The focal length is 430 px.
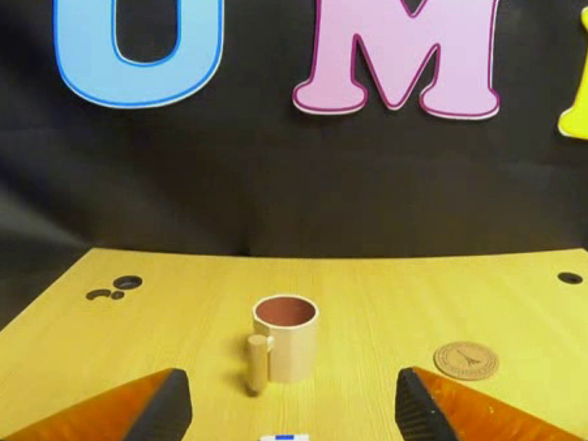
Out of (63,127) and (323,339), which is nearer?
(323,339)

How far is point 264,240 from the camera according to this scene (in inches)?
29.85

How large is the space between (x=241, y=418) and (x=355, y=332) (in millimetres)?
227

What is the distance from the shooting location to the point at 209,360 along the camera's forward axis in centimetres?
51.6

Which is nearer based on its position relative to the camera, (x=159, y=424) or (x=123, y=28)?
(x=159, y=424)

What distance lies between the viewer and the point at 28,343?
0.494m

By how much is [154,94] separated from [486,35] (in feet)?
1.783

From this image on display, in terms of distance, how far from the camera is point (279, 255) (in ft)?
2.561

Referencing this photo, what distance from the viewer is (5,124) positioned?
61.3cm

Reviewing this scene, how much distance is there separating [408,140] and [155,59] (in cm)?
43.1

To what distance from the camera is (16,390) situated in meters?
0.399

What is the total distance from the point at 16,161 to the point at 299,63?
55.3 centimetres

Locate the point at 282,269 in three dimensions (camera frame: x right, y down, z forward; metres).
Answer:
(-0.022, 0.103, 0.763)

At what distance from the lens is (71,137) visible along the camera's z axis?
25.28 inches

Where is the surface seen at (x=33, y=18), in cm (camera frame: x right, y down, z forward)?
(-44.1, -37.2, 52.0)

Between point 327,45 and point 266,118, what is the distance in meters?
0.162

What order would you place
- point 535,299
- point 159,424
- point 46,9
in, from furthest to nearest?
point 535,299
point 46,9
point 159,424

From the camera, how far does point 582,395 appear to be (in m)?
0.384

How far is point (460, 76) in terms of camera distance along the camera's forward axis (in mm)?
595

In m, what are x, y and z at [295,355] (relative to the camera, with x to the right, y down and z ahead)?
(0.001, 0.179, 0.463)

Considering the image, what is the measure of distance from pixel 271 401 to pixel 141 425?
14.90 inches

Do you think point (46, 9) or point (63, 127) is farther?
point (63, 127)

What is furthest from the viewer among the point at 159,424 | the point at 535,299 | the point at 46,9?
the point at 535,299
